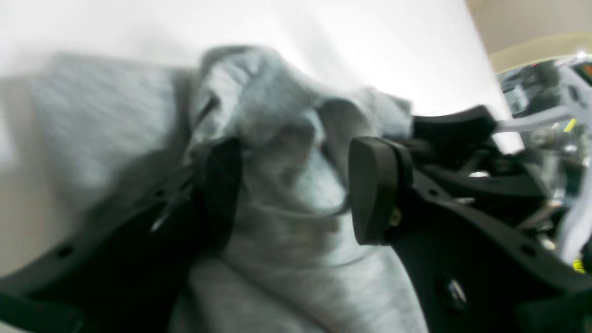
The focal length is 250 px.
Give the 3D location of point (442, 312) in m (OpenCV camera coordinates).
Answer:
(0.040, 0.041, 0.070)

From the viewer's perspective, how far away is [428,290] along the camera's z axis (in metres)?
0.075

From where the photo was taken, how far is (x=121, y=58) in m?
0.112

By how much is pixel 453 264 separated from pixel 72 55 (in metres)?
0.157

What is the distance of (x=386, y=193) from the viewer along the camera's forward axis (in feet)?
0.268

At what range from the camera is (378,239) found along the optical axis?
0.088 metres

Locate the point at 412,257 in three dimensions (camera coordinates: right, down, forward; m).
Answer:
(0.036, 0.028, 0.081)

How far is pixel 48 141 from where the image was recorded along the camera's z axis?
9.1cm

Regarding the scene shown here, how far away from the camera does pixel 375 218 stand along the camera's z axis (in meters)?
0.085

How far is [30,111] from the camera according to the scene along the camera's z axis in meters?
0.090

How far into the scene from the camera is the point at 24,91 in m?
0.090

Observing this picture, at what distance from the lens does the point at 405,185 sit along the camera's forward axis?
81 mm

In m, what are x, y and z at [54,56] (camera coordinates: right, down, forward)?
(-0.098, -0.045, 0.098)
